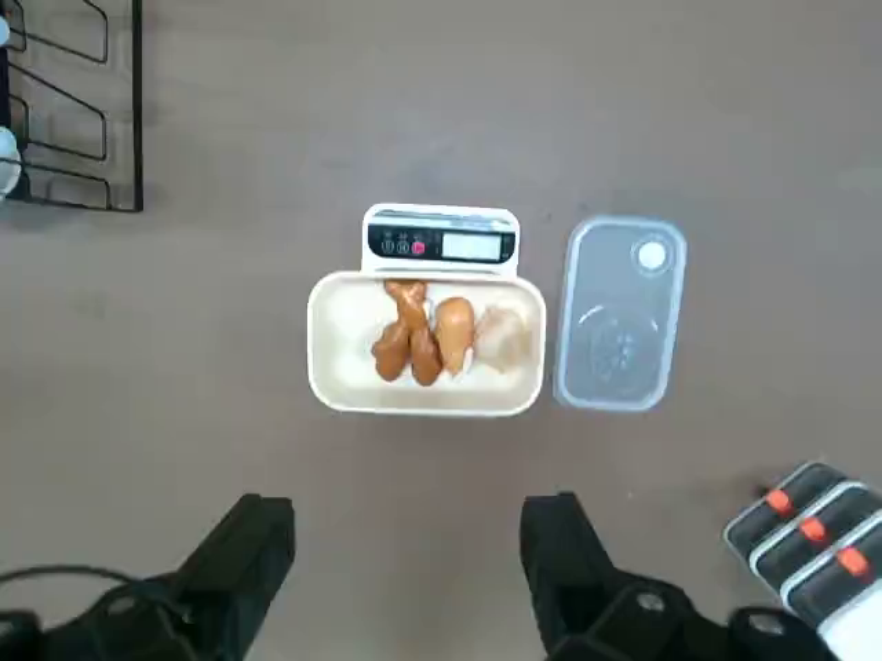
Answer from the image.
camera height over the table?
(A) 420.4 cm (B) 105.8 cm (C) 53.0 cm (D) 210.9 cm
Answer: C
